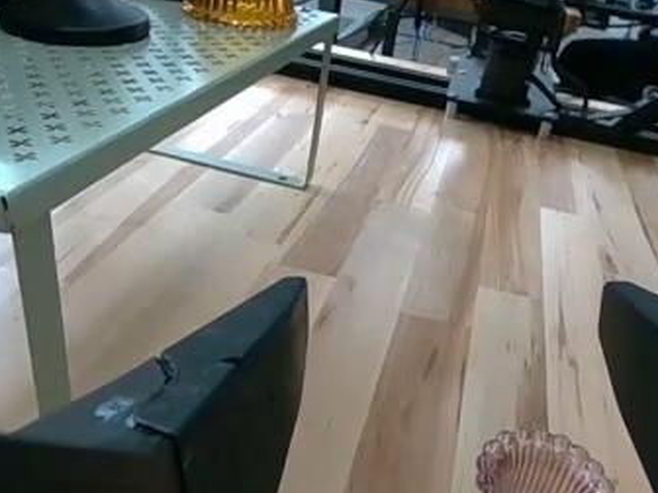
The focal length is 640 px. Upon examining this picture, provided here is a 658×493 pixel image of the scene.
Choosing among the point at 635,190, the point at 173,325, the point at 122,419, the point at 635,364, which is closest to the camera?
the point at 122,419

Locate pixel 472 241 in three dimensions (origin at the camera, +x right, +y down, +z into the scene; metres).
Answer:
(0.113, -0.004, 0.485)

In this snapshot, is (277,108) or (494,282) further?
(277,108)

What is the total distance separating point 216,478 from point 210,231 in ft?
1.294

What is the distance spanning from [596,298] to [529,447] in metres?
0.279

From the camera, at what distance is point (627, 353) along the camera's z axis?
0.093m

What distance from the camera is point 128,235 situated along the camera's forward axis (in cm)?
44.2

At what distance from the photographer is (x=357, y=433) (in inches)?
12.58

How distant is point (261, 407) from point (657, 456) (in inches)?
2.16

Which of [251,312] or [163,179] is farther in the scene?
[163,179]

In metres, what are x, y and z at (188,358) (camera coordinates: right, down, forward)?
(-0.016, 0.013, 0.077)

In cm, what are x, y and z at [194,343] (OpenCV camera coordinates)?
(-1.6, 1.2, 8.2)

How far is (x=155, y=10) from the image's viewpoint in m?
0.402

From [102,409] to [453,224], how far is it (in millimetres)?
459

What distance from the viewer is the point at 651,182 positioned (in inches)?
24.78

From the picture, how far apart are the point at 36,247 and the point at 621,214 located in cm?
49.8

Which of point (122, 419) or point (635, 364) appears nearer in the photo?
point (122, 419)

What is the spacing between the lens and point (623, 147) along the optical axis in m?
0.712

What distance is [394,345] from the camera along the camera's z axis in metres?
0.375

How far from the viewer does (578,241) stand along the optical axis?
0.503m

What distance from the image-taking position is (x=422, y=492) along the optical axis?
29.4 centimetres

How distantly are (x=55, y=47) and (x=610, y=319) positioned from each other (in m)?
0.307

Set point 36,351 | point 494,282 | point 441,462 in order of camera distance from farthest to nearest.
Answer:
point 494,282
point 441,462
point 36,351
